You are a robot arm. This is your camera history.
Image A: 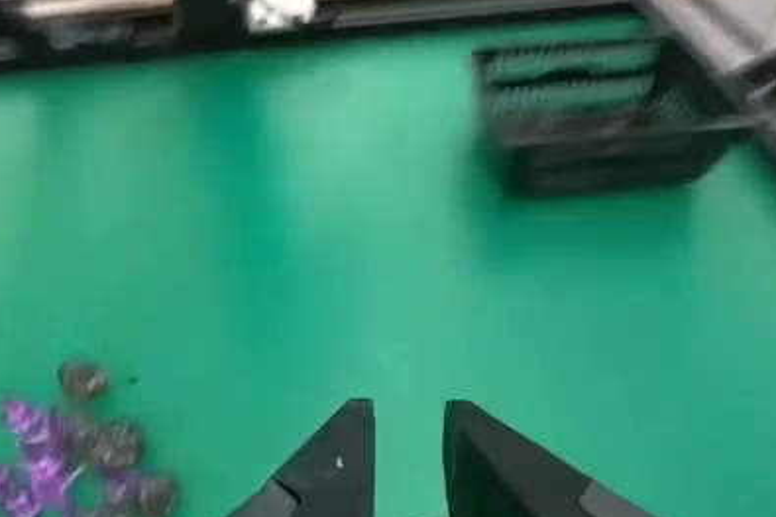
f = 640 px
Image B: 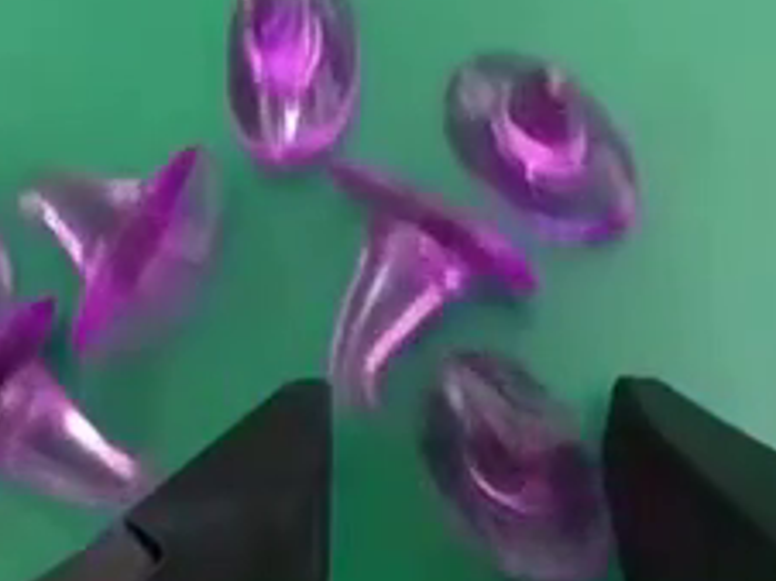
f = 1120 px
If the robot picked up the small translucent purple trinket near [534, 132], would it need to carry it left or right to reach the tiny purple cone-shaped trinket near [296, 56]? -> left
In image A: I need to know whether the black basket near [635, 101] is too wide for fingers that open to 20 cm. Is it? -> no
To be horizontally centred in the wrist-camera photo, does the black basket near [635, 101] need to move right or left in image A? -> left
